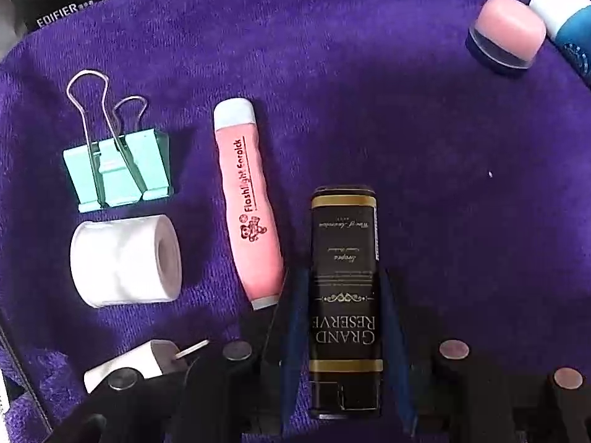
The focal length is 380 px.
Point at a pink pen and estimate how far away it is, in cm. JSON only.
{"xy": [251, 225], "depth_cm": 12.2}
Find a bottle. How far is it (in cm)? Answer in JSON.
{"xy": [577, 26], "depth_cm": 16.3}
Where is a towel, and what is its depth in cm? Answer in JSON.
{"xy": [512, 230], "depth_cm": 14.2}
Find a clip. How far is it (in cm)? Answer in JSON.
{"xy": [124, 168], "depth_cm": 12.4}
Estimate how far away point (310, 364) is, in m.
0.107
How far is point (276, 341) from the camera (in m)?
0.082
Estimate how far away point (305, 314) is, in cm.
10.2
